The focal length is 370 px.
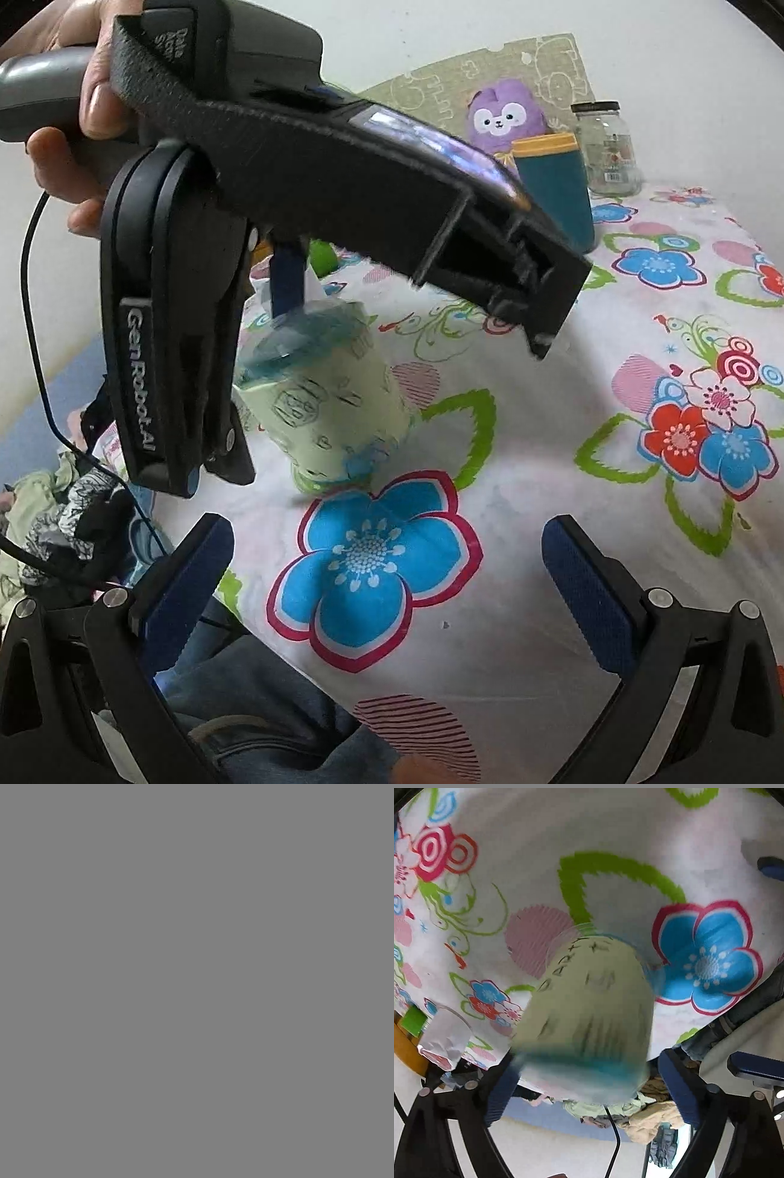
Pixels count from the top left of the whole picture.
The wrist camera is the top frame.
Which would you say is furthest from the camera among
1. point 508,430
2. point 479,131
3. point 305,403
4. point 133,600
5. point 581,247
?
point 479,131

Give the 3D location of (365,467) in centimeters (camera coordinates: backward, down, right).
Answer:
(-16.4, 3.4, -1.2)

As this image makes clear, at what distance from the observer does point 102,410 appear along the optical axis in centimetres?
94.5

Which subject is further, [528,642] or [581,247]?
[581,247]

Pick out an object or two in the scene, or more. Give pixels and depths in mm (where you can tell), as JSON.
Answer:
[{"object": "glass jar", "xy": [607, 150]}, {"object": "teal tumbler", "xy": [556, 187], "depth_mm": 250}, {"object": "purple plush", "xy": [505, 118], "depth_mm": 450}, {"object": "cup", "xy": [329, 410], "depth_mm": 146}]

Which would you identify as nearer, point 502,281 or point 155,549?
point 502,281

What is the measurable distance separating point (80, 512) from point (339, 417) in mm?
911

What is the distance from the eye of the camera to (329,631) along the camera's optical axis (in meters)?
0.116

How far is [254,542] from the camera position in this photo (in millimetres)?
164

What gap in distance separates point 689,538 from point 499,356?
0.144 meters

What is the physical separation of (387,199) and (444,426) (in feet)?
0.438

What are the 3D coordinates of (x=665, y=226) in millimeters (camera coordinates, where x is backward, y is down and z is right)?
(-279, -176, 283)

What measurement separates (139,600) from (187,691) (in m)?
0.300

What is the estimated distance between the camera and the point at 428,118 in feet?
1.873

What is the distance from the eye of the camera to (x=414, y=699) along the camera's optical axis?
3.41 inches

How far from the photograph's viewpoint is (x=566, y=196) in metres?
0.252

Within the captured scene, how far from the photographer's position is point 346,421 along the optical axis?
150mm

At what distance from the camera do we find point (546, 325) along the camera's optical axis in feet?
0.264
